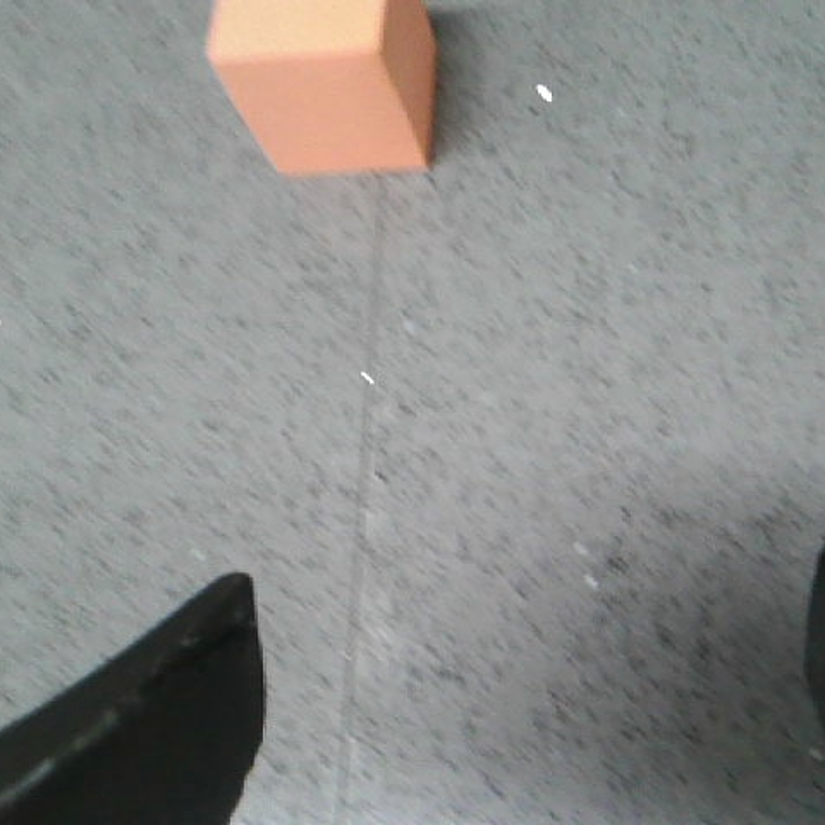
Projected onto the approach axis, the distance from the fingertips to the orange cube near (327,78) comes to 8 in.
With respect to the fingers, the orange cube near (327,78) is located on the left.
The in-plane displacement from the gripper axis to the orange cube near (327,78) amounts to 3 in to the left and 3 in up.
